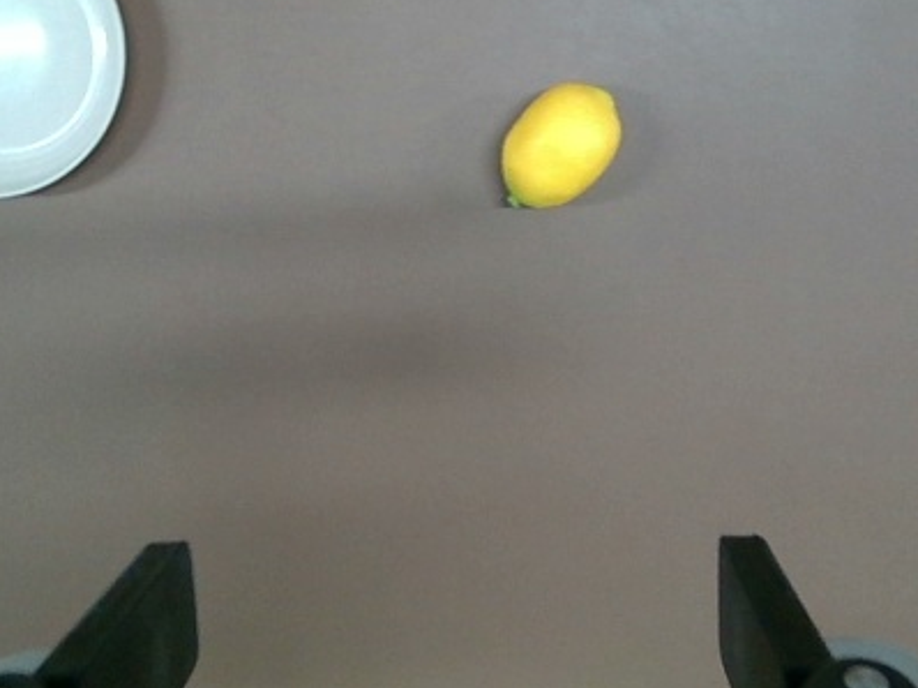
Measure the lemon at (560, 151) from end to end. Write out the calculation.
Physical size ≈ 7.4 cm
Edge pixels: (560, 84), (560, 204)
Size in pixels = 204 - 84 = 120 px
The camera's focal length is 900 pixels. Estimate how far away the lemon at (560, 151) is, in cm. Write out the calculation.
Distance = focal length · physical size / size in pixels = 900 · 7.4 / 120 = 55.5 cm
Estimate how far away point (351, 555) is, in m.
0.651
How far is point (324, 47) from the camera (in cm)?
59.4
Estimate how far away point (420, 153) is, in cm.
60.4
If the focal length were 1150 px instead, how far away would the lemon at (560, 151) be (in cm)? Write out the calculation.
Distance = focal length · physical size / size in pixels = 1150 · 7.4 / 120 = 70.9 cm
